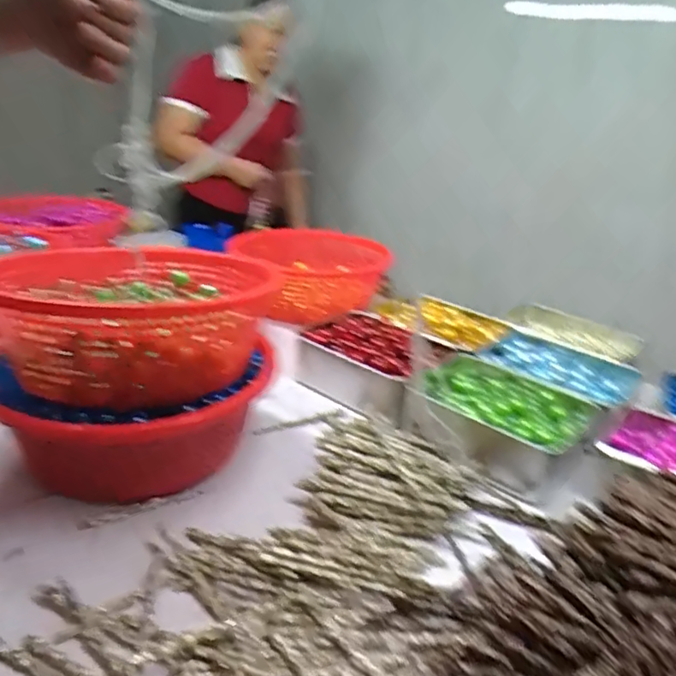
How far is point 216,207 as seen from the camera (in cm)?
168.0

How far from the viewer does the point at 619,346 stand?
1.05 m

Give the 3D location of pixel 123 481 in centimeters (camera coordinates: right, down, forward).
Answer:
(-27.6, 18.5, 76.9)

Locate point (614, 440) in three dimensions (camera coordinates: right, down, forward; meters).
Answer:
(0.344, 0.127, 0.741)

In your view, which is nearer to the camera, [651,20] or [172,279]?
[172,279]

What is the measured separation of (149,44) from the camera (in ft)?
1.67

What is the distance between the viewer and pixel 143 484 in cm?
77.3

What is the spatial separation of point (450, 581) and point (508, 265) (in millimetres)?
1896

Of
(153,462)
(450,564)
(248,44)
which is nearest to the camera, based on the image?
(450,564)

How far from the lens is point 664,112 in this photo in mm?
1798

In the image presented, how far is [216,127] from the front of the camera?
1540 millimetres

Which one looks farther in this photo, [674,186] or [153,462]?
[674,186]

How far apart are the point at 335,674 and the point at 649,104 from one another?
1888mm

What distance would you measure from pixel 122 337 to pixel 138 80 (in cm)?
24.9

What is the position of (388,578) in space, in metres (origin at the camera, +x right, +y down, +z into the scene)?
(0.051, 0.242, 0.599)

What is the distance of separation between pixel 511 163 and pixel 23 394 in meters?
1.90

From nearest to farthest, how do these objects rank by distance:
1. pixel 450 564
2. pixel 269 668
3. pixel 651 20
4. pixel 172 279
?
pixel 269 668, pixel 450 564, pixel 172 279, pixel 651 20

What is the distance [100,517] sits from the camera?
2.214 feet

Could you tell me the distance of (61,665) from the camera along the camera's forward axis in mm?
511

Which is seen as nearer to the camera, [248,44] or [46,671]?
[46,671]

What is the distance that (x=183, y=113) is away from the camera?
144.1 centimetres

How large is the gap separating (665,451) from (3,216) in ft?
4.39

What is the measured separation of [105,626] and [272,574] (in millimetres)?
157
